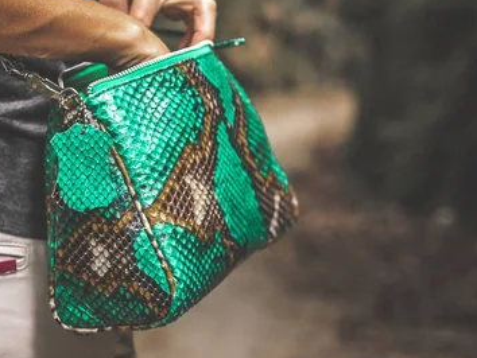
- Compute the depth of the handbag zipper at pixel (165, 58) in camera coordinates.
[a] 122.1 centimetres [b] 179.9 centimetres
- [a] 122.1 centimetres
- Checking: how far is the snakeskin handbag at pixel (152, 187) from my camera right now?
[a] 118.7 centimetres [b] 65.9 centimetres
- [a] 118.7 centimetres
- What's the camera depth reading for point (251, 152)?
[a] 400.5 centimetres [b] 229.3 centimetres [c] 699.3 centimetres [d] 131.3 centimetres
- [d] 131.3 centimetres
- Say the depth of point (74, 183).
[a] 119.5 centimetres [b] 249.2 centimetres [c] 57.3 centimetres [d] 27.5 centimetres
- [a] 119.5 centimetres
